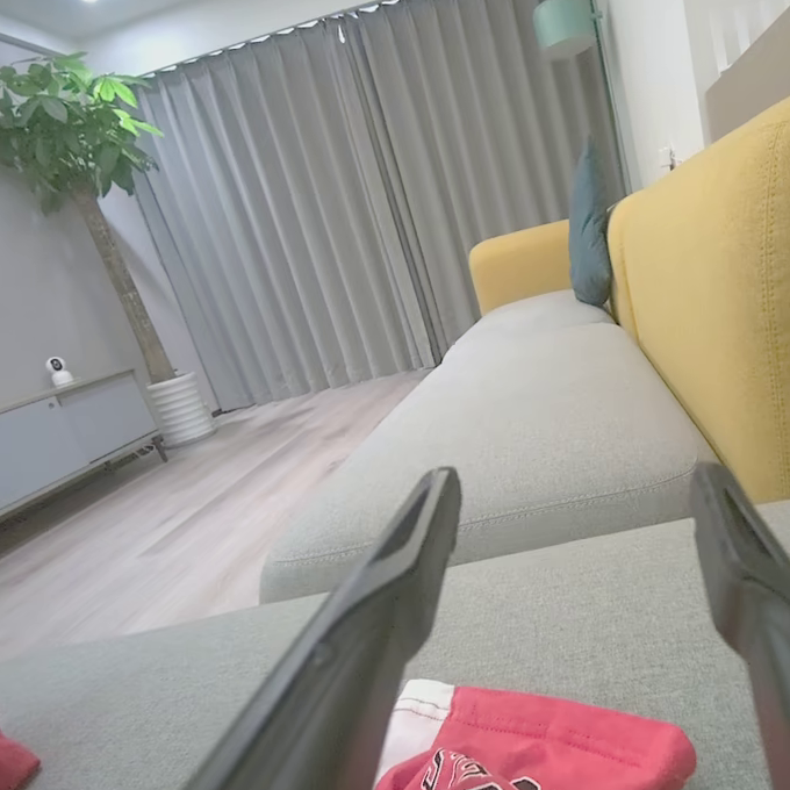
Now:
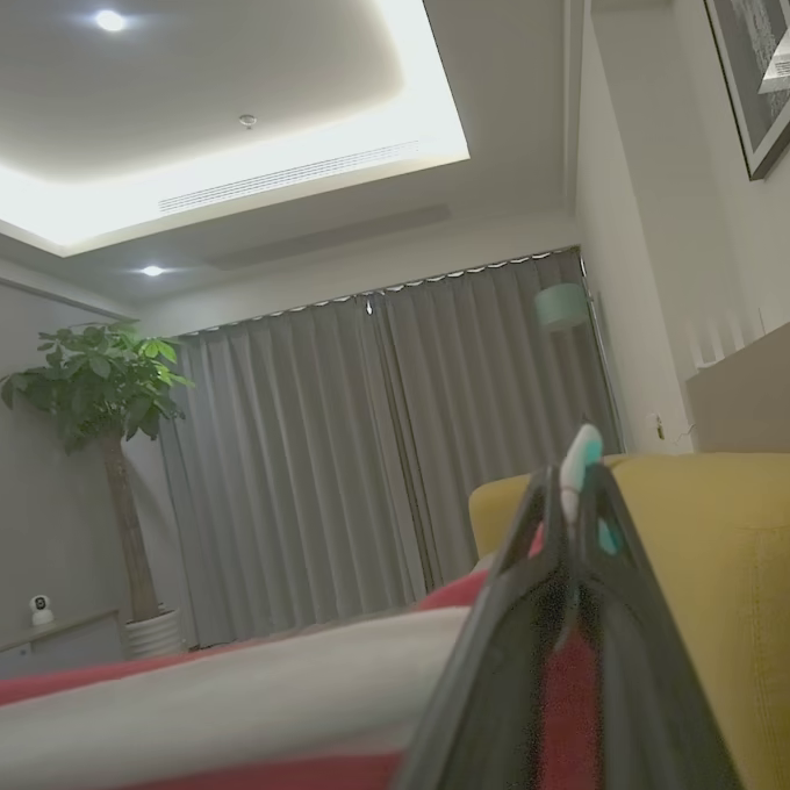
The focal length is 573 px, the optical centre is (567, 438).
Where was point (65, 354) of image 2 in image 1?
[15, 100]
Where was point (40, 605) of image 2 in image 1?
[56, 366]
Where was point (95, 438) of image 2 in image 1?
[70, 196]
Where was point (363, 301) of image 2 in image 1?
[333, 26]
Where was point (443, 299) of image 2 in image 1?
[425, 21]
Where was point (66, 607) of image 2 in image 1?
[82, 368]
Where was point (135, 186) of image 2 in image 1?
out of view
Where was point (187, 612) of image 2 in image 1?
[202, 376]
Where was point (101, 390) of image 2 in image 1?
[63, 140]
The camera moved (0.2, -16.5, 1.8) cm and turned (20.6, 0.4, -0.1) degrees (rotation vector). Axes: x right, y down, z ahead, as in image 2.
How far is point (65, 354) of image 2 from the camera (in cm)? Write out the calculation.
Same point in image 1: (15, 100)
Lens distortion: too large to triangulate
Depth: about 286.8 cm
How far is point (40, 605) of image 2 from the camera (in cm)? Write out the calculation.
Same point in image 1: (56, 366)
Lens distortion: too large to triangulate
Depth: about 256.5 cm
